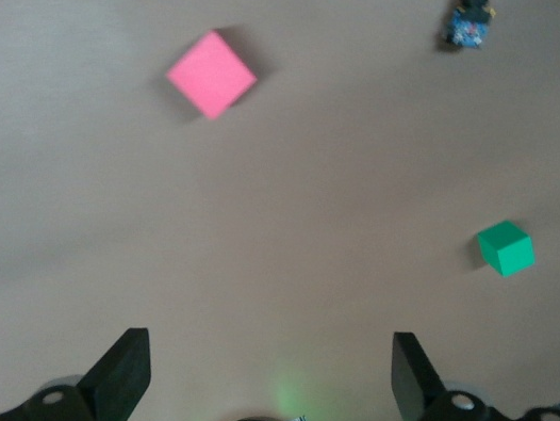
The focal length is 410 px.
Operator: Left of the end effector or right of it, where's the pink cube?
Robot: left
